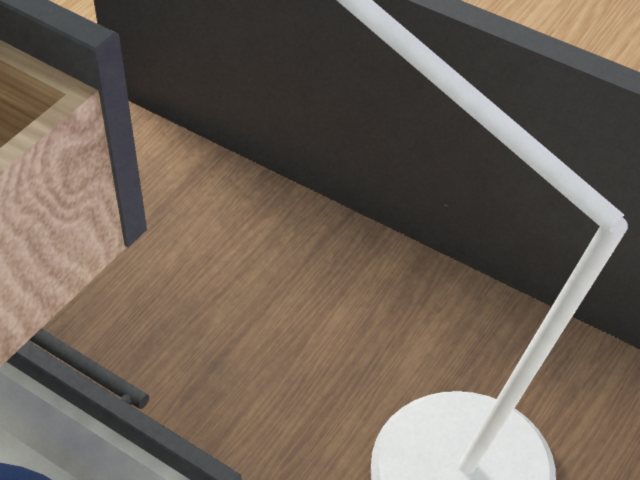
What's nearer the camera in this picture, pixel (353, 168) or pixel (504, 393)? Pixel (504, 393)
Which one is deeper in the image, pixel (186, 435) or pixel (559, 323)? Pixel (186, 435)
Looking from the camera, how much further away is pixel (480, 180) than pixel (107, 51)? 0.500m
What distance is pixel (157, 470) from the camera at? 0.767m
